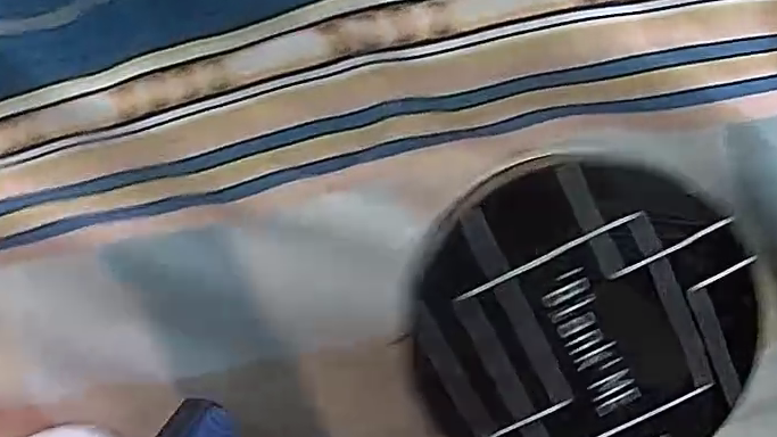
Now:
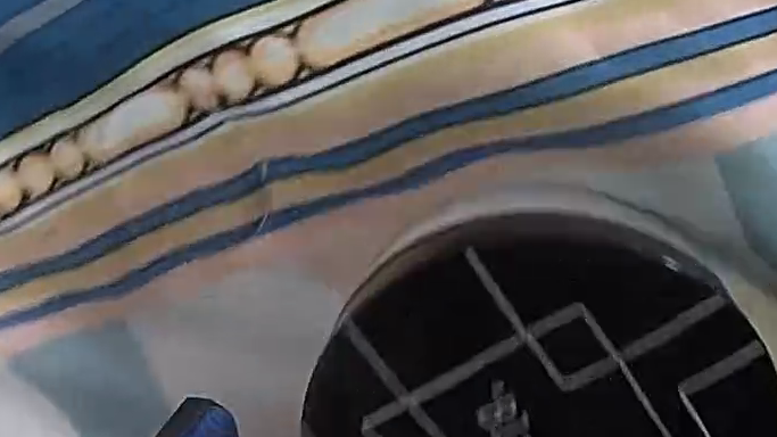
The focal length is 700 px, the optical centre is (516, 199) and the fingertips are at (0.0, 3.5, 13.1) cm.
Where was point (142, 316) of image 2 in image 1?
[248, 221]
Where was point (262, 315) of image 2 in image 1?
[349, 229]
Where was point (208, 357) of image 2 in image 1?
[295, 263]
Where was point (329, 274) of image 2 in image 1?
[417, 197]
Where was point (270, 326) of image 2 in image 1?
[357, 237]
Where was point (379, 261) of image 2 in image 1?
[471, 184]
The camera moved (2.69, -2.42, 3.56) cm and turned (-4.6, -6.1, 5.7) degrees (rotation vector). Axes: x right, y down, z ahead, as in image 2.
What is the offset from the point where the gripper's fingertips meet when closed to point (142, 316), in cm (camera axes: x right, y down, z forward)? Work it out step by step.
In image 1: (248, 221)
Lens distortion: too large to triangulate
Estimated depth: about 11.5 cm
Right of the camera: about -6.9 cm
Down from the camera: about 2.2 cm
Offset = (right, down, depth) - fingertips = (-6.9, 2.2, 11.5) - (0.0, 3.5, 13.1) = (-6.9, -1.3, -1.6) cm
Between the fingers? no
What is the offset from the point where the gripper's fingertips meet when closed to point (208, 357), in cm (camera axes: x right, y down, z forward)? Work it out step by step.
In image 1: (295, 263)
Lens distortion: too large to triangulate
Estimated depth: about 11.7 cm
Right of the camera: about -5.6 cm
Down from the camera: about 2.9 cm
Offset = (right, down, depth) - fingertips = (-5.6, 2.9, 11.7) - (0.0, 3.5, 13.1) = (-5.6, -0.6, -1.4) cm
Between the fingers? no
